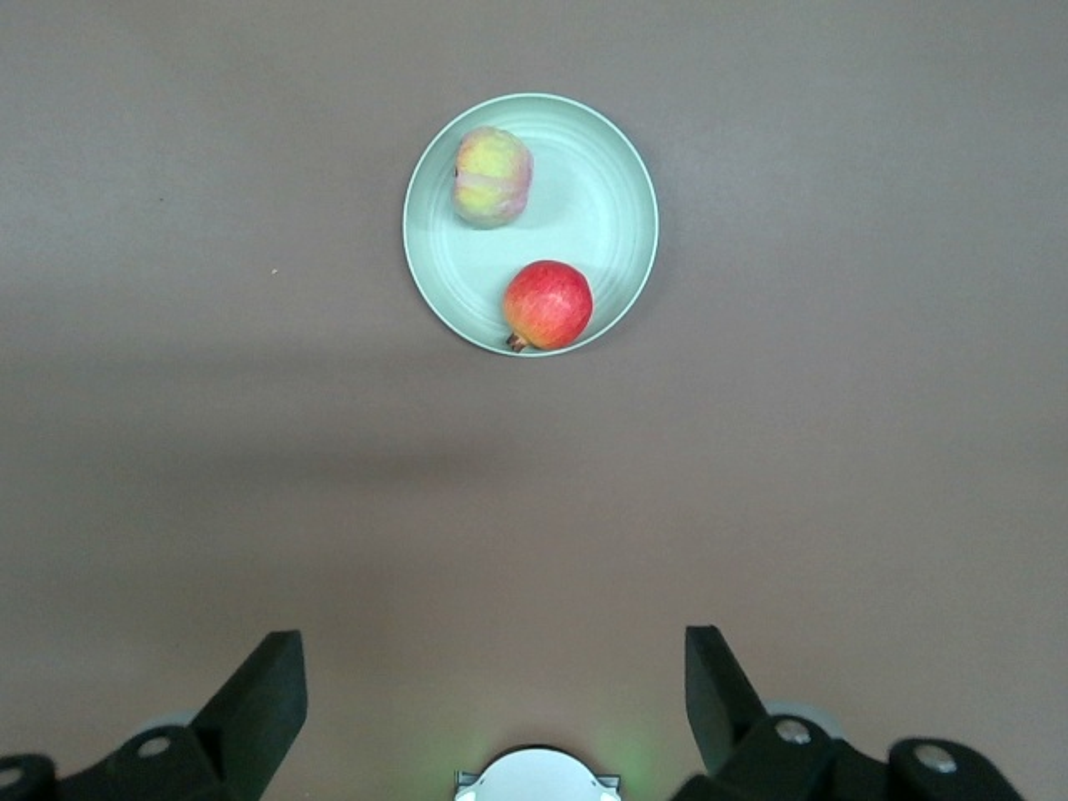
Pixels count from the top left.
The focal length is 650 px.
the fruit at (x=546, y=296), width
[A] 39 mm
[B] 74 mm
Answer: [B] 74 mm
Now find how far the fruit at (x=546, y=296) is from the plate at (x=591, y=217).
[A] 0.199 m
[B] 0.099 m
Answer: [B] 0.099 m
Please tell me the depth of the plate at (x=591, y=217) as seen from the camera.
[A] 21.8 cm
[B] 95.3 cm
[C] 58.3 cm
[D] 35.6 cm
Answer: [C] 58.3 cm
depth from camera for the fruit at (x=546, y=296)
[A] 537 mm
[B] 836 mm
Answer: [A] 537 mm
